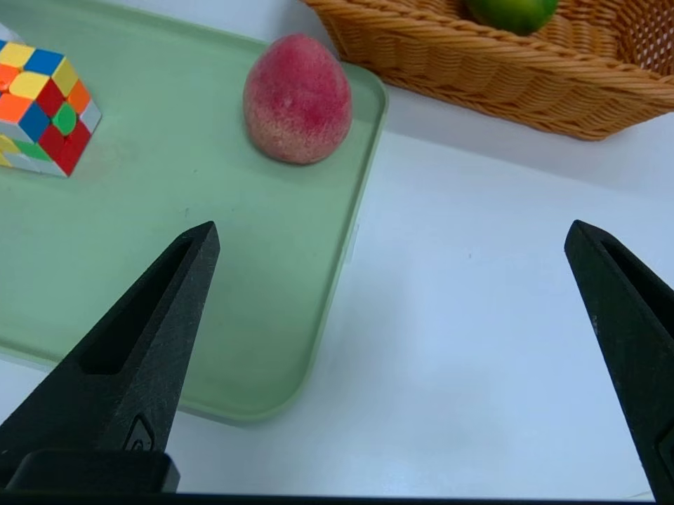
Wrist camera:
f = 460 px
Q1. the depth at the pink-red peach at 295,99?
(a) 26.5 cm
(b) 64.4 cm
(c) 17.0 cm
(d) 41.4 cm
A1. (a)

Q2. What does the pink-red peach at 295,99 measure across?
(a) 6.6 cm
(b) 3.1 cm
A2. (a)

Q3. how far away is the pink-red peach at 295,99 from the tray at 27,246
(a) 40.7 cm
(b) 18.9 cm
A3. (b)

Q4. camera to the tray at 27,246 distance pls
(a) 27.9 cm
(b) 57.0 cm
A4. (a)

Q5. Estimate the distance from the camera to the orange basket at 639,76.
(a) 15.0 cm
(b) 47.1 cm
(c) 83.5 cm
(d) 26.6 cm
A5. (d)

